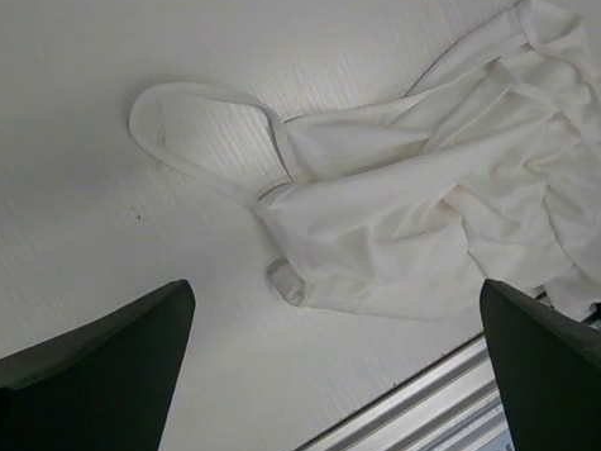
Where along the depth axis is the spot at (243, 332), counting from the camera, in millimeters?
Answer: 343 mm
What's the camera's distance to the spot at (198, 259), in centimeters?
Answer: 32.9 cm
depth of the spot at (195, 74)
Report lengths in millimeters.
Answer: 312 mm
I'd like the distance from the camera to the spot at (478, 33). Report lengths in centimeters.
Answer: 34.7 cm
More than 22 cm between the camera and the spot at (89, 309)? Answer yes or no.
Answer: yes
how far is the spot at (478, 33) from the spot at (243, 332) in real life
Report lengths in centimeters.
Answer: 26.8 cm
